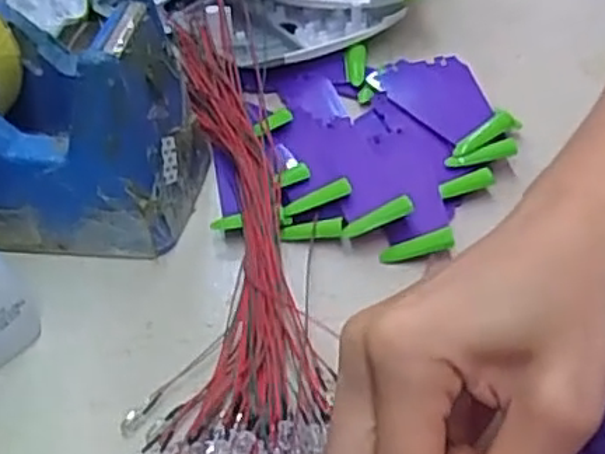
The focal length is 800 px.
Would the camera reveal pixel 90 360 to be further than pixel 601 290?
Yes

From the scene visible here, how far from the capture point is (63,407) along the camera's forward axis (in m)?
0.295

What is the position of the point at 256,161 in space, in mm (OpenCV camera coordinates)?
(-20, -29, 354)

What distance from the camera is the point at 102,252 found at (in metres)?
0.344

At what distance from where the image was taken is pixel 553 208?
9.57 inches

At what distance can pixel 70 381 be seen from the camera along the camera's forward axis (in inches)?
11.90

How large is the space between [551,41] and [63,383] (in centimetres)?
31.4

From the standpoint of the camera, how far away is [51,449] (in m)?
0.282

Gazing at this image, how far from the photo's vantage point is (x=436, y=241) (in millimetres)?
332

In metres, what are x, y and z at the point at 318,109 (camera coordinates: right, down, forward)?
(0.008, -0.058, 0.400)

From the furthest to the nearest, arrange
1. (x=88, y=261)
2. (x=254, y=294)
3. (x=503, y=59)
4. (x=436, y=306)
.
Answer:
(x=503, y=59) → (x=88, y=261) → (x=254, y=294) → (x=436, y=306)

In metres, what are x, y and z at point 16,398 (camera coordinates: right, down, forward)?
(-0.108, 0.065, 0.297)

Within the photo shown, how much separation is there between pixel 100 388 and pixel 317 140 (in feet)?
0.512

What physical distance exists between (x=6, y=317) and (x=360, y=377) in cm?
14.6

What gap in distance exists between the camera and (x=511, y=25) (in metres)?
0.457

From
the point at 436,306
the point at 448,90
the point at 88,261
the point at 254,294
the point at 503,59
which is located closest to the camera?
the point at 436,306

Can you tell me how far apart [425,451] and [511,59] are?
0.279 meters

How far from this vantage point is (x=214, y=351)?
304 mm

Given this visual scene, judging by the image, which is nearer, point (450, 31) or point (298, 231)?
point (298, 231)

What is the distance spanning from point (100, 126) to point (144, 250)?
63mm

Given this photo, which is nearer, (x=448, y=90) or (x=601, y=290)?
(x=601, y=290)

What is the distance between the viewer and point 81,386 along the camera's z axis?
0.300 m

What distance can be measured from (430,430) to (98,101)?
6.72 inches
